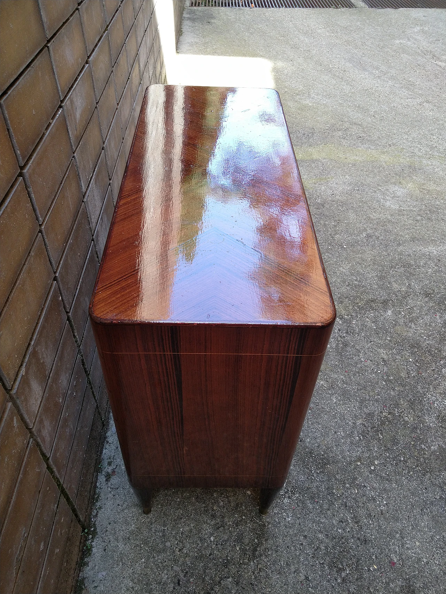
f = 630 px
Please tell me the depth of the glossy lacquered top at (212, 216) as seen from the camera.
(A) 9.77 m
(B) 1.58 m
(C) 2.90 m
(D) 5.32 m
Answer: (B)
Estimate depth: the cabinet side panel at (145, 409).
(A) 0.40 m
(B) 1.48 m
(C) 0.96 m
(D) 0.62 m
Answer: (B)
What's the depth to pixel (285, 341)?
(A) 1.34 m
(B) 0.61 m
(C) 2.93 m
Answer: (A)
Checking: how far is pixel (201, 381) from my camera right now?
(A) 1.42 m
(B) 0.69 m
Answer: (A)
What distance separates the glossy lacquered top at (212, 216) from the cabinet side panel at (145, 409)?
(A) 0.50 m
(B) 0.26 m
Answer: (A)
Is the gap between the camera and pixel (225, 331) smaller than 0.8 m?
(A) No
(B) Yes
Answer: (A)
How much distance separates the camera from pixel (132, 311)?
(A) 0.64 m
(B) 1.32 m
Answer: (B)
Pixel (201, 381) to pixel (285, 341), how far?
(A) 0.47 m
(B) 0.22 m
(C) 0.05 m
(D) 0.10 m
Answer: (B)
